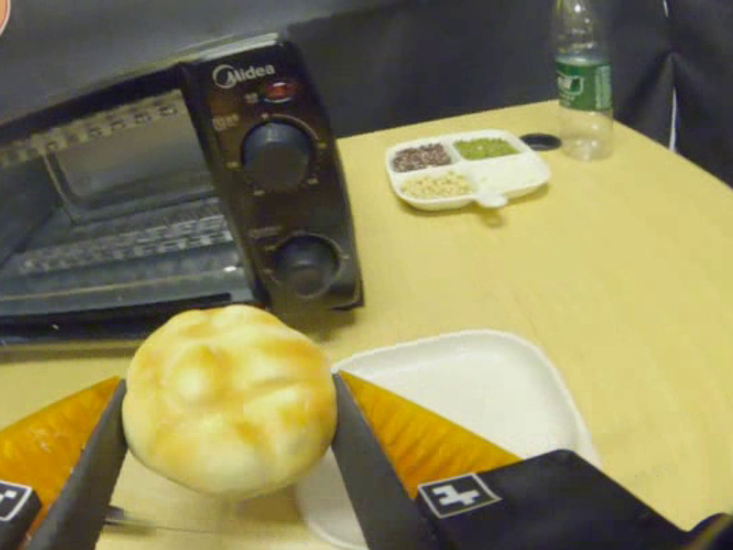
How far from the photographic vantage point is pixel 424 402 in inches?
9.82

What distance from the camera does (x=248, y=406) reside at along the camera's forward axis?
0.12m

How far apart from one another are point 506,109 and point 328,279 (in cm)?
55.1

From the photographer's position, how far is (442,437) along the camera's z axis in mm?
112

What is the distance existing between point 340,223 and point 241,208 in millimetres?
60

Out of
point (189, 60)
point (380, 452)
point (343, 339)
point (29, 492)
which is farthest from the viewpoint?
point (343, 339)

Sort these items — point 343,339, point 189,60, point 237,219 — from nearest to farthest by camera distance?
point 189,60
point 237,219
point 343,339

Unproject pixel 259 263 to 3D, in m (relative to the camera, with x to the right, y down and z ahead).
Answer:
(-0.068, -0.008, 0.273)

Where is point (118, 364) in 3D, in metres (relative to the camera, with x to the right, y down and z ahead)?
(-0.181, 0.084, 0.289)

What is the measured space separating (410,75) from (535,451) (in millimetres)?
647

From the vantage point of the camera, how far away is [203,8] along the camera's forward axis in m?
0.52

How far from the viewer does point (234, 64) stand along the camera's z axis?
0.613 feet

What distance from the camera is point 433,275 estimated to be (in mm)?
351

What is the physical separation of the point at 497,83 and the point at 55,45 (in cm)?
77.2

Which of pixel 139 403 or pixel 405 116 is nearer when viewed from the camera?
pixel 139 403

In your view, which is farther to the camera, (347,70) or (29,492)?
(347,70)

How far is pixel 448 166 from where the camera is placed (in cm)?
47.6

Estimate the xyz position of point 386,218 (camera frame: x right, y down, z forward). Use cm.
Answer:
(2.1, -6.2, 43.2)

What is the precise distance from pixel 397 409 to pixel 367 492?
0.04m

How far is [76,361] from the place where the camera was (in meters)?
0.29

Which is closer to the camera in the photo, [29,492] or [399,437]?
[29,492]

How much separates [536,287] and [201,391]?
0.27 meters

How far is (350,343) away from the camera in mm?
299
